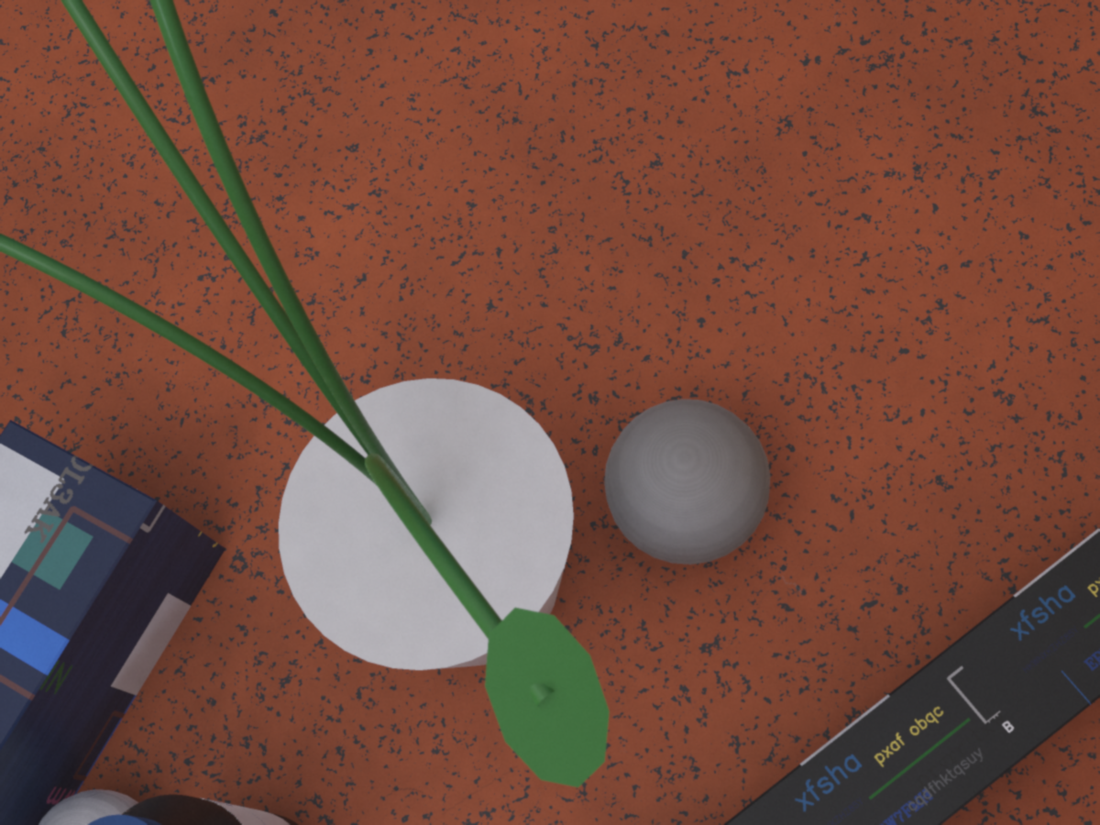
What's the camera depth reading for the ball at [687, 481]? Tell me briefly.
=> About 19 inches from the camera.
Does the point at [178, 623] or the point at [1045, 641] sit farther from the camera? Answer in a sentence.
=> The point at [178, 623] is further.
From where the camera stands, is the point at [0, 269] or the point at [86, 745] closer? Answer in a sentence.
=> The point at [86, 745] sits closer.
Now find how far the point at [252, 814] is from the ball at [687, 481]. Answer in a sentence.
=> It's about 7 inches.
